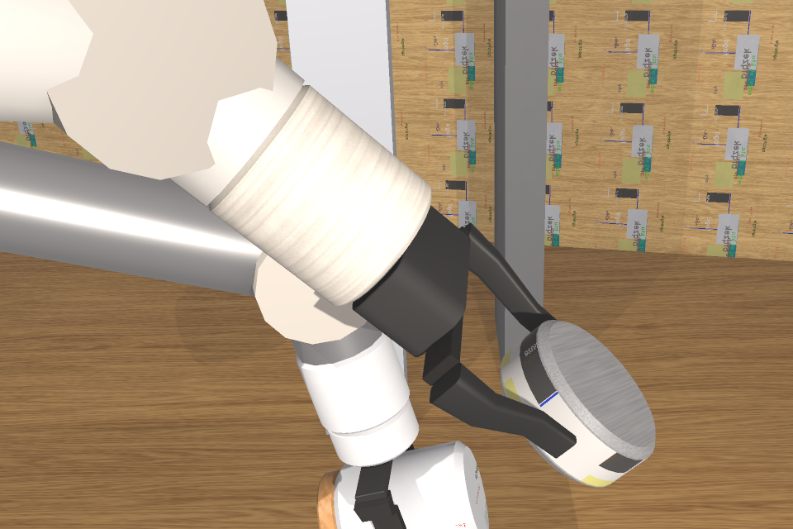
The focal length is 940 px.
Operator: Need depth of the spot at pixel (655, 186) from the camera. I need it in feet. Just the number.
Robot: 10.2
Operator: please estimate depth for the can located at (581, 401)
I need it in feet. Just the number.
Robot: 1.5
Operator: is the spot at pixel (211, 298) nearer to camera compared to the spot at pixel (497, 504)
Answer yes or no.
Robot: no
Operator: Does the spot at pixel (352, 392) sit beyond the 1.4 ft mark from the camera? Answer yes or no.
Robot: yes
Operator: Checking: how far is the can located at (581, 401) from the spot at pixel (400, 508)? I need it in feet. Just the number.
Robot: 1.0
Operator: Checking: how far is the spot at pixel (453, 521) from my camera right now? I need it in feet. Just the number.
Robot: 2.3
